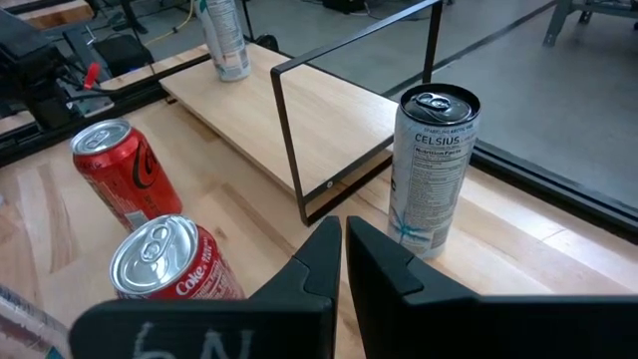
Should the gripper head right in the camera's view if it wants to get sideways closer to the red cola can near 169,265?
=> No
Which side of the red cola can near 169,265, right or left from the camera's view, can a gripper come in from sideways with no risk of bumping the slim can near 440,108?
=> Left
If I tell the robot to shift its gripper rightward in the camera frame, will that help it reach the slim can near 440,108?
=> Yes
